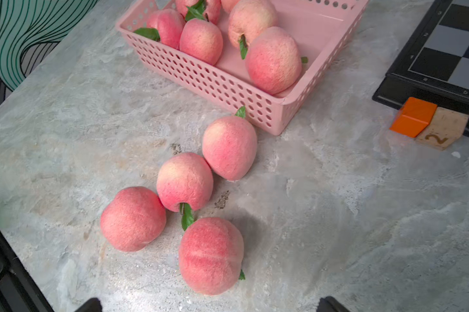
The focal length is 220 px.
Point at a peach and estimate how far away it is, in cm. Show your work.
Position in the image: (134, 214)
Edges: (113, 199), (153, 239)
Span in pixels = sqrt((153 - 113)**2 + (239 - 199)**2) = 57 px
Actual span ~ 6.7 cm
Distance = focal length * actual span / span in pixels = 220 * 6.7 / 57 = 25.9 cm
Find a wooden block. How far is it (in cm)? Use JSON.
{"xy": [444, 129], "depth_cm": 24.5}
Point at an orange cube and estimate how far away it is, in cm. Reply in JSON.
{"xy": [414, 116], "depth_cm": 25.8}
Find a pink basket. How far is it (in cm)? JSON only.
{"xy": [320, 18], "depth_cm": 37.7}
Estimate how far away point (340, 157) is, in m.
0.290
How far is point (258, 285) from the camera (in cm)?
26.2
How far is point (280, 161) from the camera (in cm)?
30.7
